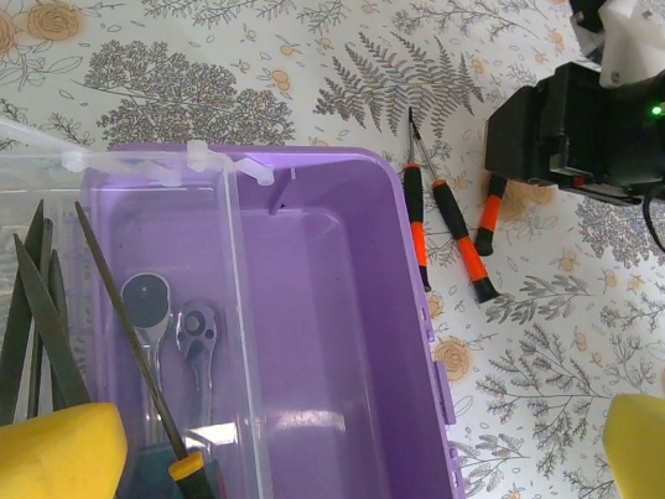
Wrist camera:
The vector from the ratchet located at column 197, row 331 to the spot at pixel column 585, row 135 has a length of 23.7 cm.
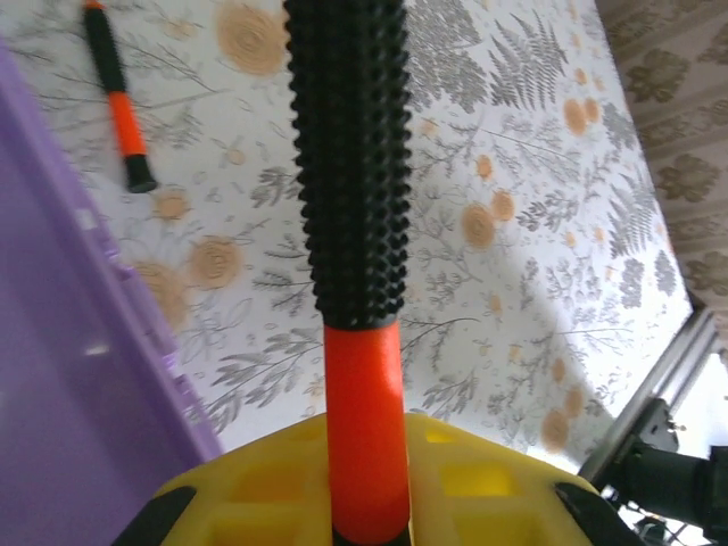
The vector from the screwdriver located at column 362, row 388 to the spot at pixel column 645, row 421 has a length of 54.5 cm.
